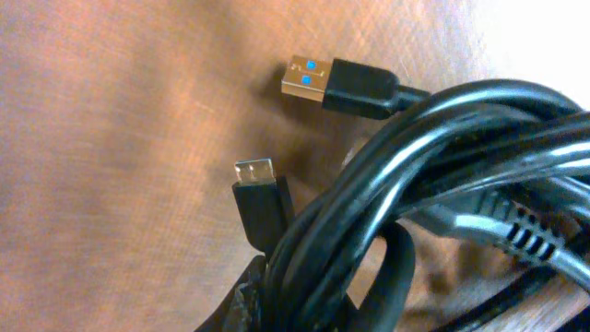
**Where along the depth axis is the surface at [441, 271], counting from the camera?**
Close to 4.4 in.

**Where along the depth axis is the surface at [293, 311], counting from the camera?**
Close to 2.7 in.

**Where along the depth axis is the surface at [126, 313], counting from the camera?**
Close to 5.4 in.

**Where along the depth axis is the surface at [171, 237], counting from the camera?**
Close to 4.8 in.

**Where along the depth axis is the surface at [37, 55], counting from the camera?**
Close to 4.2 in.

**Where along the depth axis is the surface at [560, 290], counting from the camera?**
Close to 4.2 in.

